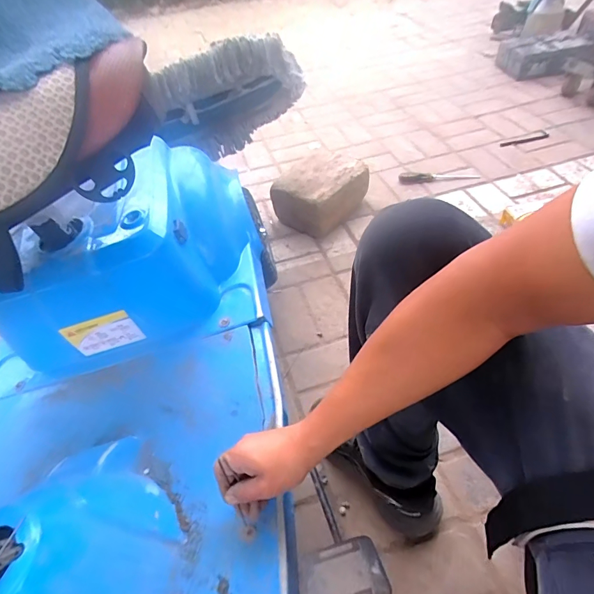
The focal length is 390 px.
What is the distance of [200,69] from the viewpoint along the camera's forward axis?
2.670 ft

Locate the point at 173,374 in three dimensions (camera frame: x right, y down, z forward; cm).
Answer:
(-19.0, 11.9, 60.0)

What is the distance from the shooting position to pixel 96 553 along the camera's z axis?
377 millimetres

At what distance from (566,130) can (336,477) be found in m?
1.342

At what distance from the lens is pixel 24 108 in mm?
331

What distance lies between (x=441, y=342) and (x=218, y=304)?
42.3cm

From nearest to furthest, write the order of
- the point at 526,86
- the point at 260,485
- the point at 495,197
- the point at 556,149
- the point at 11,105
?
the point at 11,105, the point at 260,485, the point at 495,197, the point at 556,149, the point at 526,86

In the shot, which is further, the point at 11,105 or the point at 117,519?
the point at 117,519

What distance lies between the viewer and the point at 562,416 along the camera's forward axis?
12.28 inches

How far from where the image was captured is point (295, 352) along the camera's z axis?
865mm

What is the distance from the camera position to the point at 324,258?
1.043m

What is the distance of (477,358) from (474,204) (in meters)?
0.891

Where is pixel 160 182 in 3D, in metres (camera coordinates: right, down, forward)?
(-0.227, -0.191, 0.649)

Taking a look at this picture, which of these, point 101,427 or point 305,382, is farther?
point 305,382

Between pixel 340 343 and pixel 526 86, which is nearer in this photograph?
pixel 340 343

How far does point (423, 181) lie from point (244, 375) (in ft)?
2.943

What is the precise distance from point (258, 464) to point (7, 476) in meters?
0.434

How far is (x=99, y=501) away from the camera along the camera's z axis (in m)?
0.411

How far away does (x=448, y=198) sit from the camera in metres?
1.136

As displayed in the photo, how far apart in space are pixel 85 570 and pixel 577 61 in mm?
2028

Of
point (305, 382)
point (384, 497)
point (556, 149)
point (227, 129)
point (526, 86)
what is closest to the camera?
point (384, 497)

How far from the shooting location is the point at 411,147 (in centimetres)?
131.2

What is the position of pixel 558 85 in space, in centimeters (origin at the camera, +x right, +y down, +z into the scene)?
(98.8, -79.7, 147.5)
